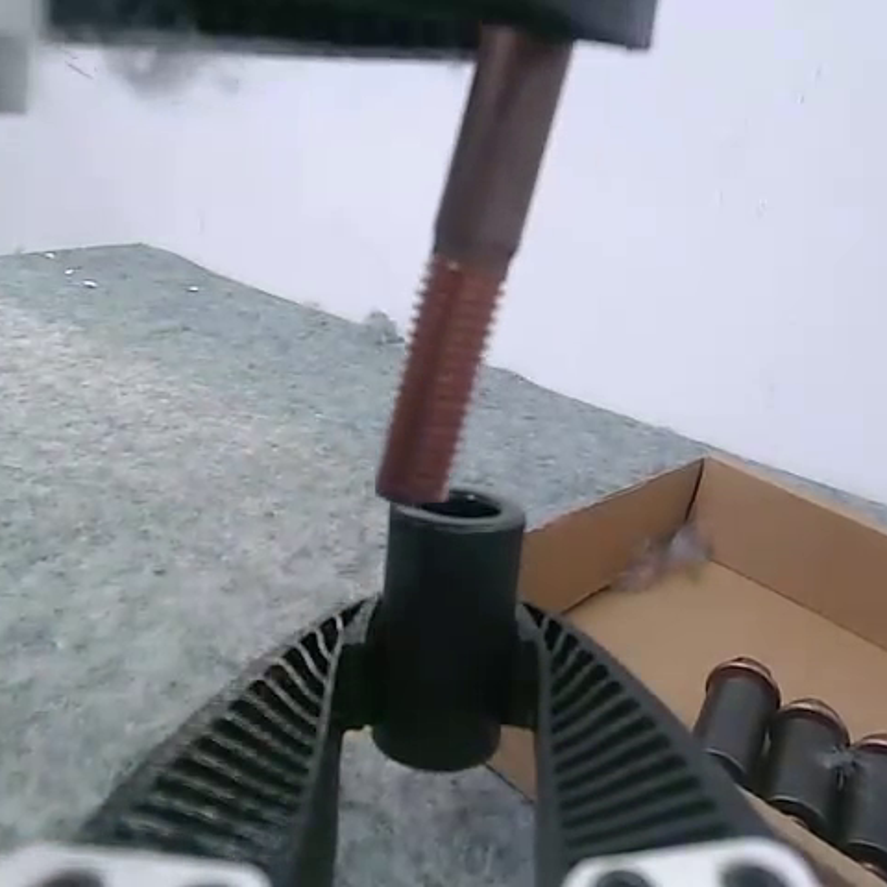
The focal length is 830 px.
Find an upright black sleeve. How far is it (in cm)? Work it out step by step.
Pixel: (448, 557)
Endpoints: (373, 625), (517, 634)
Size in pixels = √((517 − 373)² + (634 − 625)²) = 144 px
Real size ≈ 2.0 cm
Depth = focal length × real size ÷ size in pixels = 830 × 2.0 ÷ 144 = 11.5 cm
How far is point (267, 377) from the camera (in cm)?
45.8
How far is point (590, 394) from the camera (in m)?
0.49
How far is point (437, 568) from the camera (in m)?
0.11
